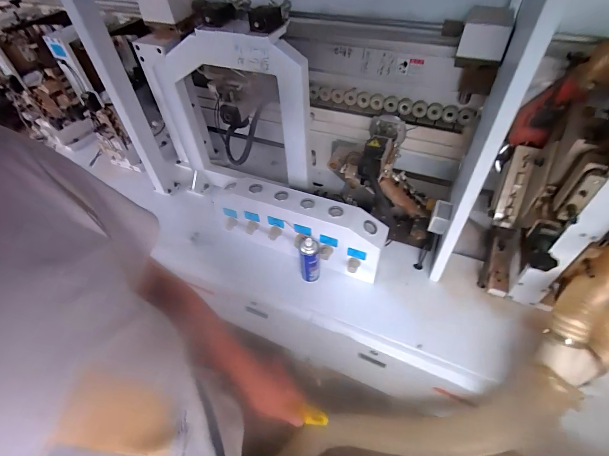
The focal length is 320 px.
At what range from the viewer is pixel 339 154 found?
118.9 centimetres

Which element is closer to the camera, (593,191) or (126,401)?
(126,401)

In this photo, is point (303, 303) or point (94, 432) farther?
point (303, 303)

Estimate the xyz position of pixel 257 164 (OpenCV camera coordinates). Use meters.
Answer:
(-0.225, -0.306, 1.552)

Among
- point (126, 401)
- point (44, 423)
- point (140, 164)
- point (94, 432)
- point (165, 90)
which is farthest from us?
point (140, 164)

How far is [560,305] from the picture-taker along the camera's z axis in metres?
0.793

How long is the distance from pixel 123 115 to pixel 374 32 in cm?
97.8

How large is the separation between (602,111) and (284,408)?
1102 millimetres

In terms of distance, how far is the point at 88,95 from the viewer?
1.294 metres

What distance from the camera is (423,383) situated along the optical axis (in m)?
1.034

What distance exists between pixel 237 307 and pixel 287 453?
21.08 inches

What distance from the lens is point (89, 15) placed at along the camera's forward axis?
101.5cm

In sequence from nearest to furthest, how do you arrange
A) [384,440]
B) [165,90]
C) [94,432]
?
[94,432]
[384,440]
[165,90]

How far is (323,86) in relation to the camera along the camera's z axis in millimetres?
1242

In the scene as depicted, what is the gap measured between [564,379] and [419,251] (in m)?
0.519

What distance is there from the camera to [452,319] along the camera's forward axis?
1027 millimetres

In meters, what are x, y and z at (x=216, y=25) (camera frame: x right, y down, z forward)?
(-0.250, -0.574, 0.916)

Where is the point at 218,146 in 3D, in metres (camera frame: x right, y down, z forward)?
(-0.478, -0.457, 1.807)

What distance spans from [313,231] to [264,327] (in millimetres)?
517

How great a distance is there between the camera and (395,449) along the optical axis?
100.5 cm

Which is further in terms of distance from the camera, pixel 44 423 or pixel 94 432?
pixel 94 432

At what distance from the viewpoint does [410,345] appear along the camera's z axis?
3.127 ft
